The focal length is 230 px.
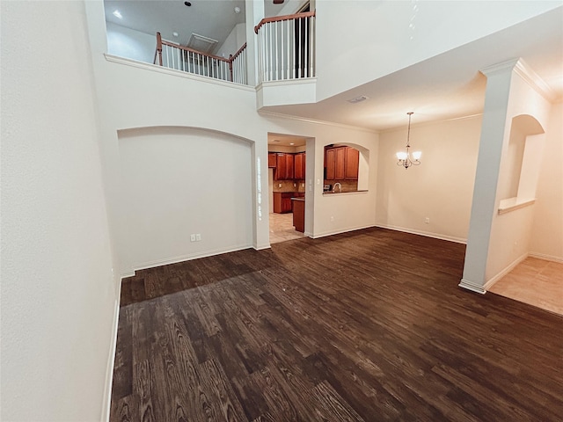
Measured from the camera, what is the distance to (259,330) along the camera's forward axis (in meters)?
2.21

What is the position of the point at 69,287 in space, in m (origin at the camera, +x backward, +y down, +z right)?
(-1.01, 0.33, -0.93)

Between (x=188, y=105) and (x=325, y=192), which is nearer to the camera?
(x=188, y=105)

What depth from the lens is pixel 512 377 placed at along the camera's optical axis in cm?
169

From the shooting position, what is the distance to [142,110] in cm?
325

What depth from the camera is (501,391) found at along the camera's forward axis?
5.18 ft

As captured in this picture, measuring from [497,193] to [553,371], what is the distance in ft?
5.91

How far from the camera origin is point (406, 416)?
1.42 metres

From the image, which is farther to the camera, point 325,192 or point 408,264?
point 325,192

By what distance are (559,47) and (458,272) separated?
109 inches

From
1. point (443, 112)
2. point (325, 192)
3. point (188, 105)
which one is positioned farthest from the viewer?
point (325, 192)

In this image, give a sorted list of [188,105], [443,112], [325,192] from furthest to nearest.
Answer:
[325,192]
[443,112]
[188,105]

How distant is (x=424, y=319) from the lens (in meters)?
2.36

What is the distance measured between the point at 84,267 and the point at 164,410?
3.39ft

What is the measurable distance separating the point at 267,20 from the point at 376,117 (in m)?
2.65

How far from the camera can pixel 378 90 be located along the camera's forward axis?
324 cm

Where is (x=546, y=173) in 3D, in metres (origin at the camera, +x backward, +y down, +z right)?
(-3.88, -0.63, 4.48)

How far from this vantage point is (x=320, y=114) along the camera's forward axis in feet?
14.9

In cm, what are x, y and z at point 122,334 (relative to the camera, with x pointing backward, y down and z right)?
(-216, 116, -149)

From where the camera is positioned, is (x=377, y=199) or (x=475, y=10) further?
(x=377, y=199)

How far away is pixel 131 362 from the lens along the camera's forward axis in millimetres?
1844

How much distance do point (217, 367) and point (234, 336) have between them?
36 centimetres

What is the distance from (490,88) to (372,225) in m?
4.36
